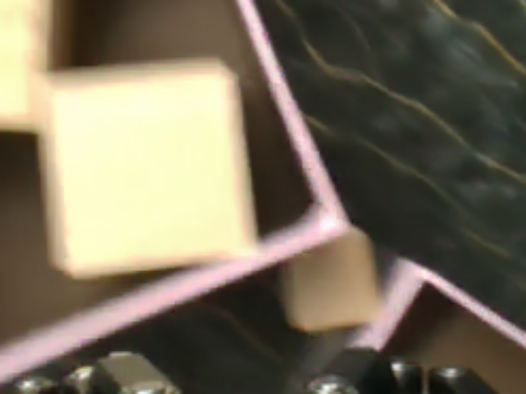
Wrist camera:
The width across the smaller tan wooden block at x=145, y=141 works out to 6.2cm.
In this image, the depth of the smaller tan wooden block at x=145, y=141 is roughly 30.2cm.
